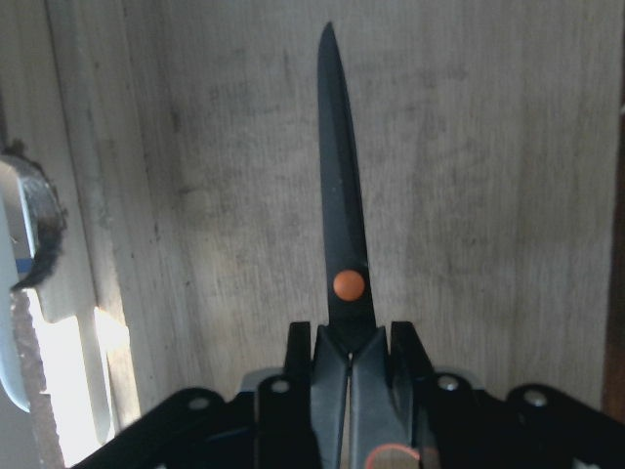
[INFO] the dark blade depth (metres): 0.14
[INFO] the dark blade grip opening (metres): 0.01
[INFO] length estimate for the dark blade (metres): 0.10
